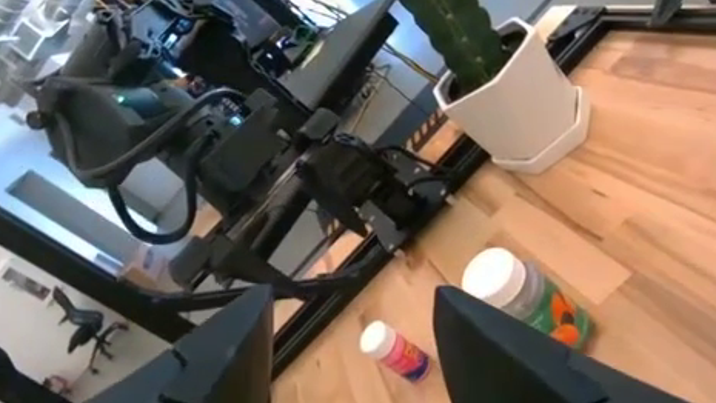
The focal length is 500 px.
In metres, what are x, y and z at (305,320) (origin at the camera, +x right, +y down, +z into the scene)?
(-0.088, 0.196, 0.809)

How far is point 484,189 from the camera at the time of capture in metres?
0.70

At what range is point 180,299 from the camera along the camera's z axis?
707 millimetres

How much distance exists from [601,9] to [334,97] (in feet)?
1.89

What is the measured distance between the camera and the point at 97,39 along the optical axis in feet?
1.19

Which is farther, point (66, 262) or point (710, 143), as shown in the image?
point (66, 262)

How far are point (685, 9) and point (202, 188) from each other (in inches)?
22.80

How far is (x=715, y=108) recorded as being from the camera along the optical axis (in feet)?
1.68

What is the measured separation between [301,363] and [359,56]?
2.389ft

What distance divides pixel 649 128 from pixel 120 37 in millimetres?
521

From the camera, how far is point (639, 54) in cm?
63.8

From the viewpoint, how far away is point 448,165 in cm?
77.5

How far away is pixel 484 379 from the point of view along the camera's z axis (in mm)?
83

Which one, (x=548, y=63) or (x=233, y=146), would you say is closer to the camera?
(x=233, y=146)

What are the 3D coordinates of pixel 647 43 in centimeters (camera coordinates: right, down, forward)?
(34.7, -19.0, 64.1)

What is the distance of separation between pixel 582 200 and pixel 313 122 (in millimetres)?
325

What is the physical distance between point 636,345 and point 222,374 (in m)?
0.44

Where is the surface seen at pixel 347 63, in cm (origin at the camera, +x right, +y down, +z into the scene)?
(-2.9, -31.7, 116.4)

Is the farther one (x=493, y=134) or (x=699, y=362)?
(x=493, y=134)

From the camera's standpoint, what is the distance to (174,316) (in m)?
0.71

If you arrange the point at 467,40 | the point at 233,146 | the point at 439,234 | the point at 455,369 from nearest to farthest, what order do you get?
the point at 455,369, the point at 233,146, the point at 467,40, the point at 439,234

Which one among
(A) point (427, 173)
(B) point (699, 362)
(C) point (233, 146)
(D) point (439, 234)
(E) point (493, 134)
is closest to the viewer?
(C) point (233, 146)

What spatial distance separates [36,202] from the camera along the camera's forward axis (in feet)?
15.03
